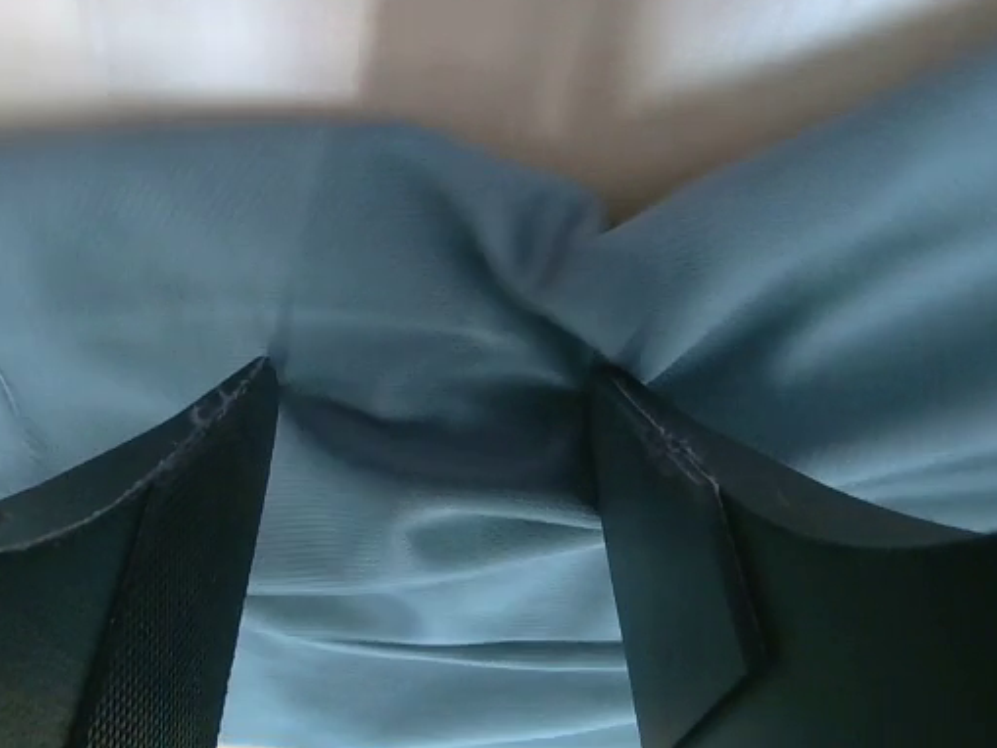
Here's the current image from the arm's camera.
Which direction and how far sideways to align the fingertips with the cloth seen at (851, 298)?
[A] 6.7 centimetres right
[B] 6.7 centimetres left

A

